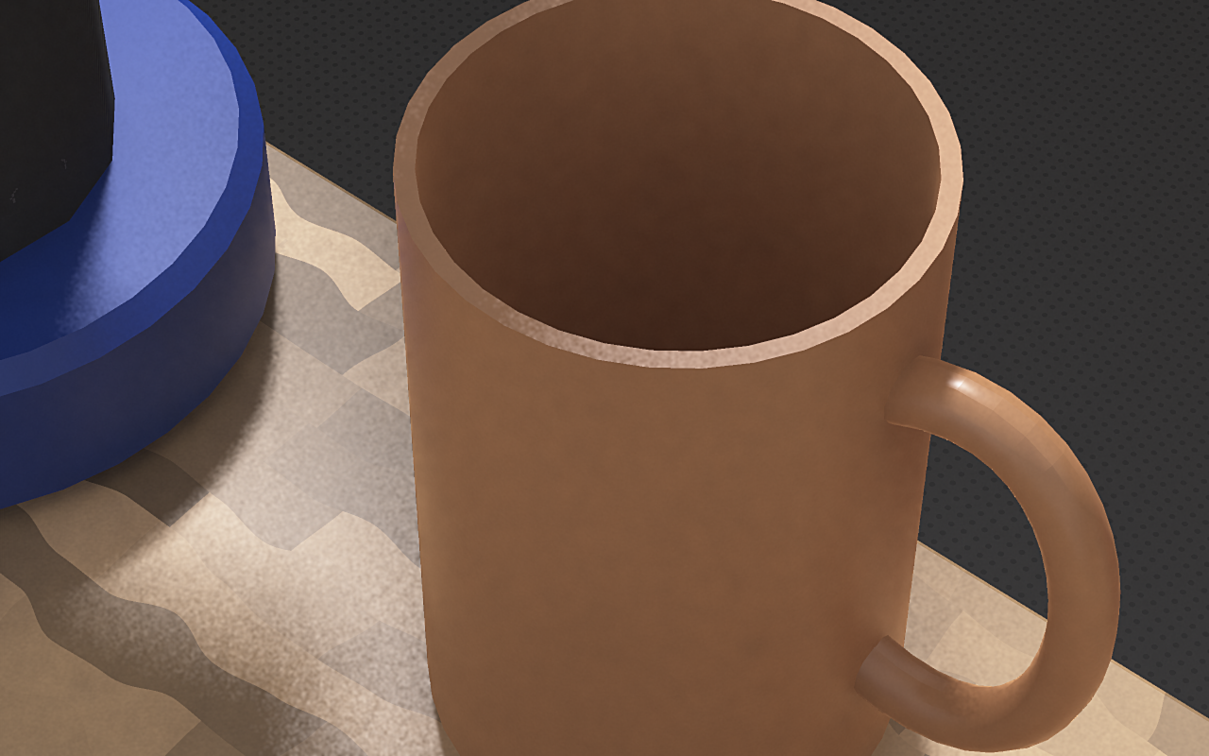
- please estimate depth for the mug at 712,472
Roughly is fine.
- About 39 centimetres.
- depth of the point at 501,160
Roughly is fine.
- Somewhere near 44 centimetres.
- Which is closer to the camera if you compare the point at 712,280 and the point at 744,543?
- The point at 744,543, it seems.
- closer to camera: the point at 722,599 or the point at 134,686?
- The nearer one is the point at 722,599.
